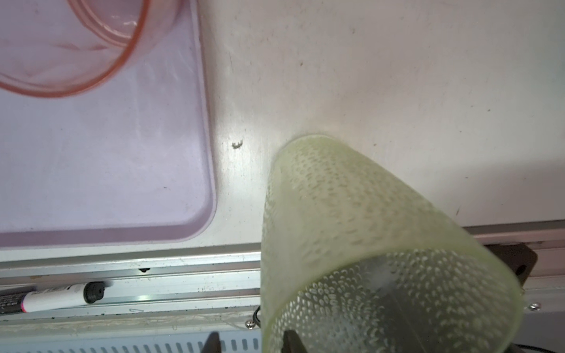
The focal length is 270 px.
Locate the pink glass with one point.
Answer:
(28,23)

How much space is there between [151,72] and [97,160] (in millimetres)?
66

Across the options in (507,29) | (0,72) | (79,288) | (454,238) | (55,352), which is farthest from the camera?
(55,352)

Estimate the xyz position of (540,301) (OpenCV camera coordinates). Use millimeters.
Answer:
(226, 105, 261)

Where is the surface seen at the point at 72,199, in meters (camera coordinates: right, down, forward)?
(-0.147, 0.015, 0.167)

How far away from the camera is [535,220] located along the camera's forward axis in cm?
22.6

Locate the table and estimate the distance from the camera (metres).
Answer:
[398,61], 0.163 metres

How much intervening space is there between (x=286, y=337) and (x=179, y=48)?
5.49 inches

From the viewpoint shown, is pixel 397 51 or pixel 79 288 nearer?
pixel 397 51

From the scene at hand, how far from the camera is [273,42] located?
150 millimetres

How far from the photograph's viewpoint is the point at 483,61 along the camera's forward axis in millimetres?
170

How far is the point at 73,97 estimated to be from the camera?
143 mm

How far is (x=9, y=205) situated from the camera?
0.162 m

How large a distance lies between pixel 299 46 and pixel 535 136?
6.38 inches

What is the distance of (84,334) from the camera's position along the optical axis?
22.2cm

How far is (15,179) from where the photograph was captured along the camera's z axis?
0.156m

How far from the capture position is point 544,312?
26.9 centimetres

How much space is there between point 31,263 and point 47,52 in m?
0.161

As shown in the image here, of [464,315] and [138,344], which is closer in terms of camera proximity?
[464,315]
